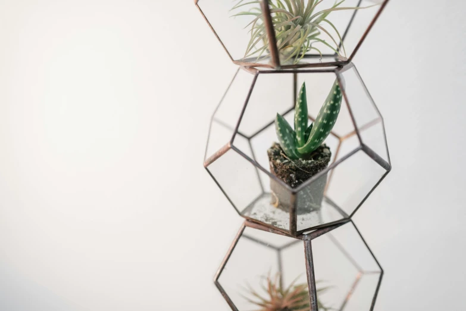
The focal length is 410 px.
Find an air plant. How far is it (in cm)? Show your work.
Pixel: (283, 296)
Opposite edges: (244, 297), (330, 308)
Apparent span = sqrt((330 - 244)^2 + (308 - 297)^2) = 87 px
Actual span: about 8.2 cm
Depth = focal length * actual span / apparent span = 410 * 8.2 / 87 = 38.6 cm
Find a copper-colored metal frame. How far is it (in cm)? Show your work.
Pixel: (320, 174)
Opposite edges: (206, 149), (386, 149)
Apparent span = 386 - 206 = 180 px
Actual span: about 12.9 cm
Depth = focal length * actual span / apparent span = 410 * 12.9 / 180 = 29.4 cm
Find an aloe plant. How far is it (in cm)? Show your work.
Pixel: (311, 132)
Opposite edges: (284, 151), (340, 89)
Apparent span = sqrt((340 - 284)^2 + (151 - 89)^2) = 84 px
Actual span: about 6.5 cm
Depth = focal length * actual span / apparent span = 410 * 6.5 / 84 = 31.7 cm
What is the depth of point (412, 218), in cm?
46.4
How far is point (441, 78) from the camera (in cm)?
40.5
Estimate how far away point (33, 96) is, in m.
0.43
